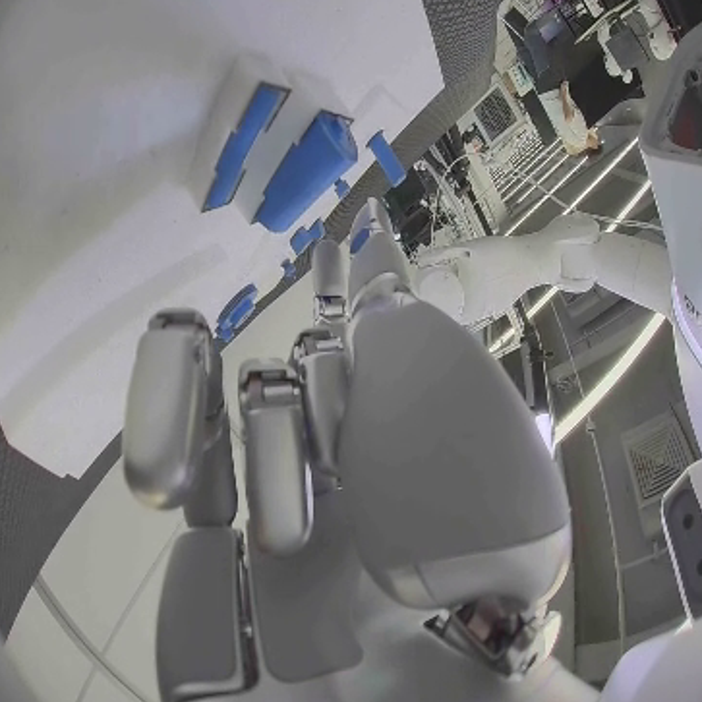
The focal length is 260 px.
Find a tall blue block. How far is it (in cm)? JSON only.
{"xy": [302, 169], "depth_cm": 11.5}
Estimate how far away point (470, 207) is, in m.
0.79
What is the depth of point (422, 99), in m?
0.24
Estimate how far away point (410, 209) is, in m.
1.61
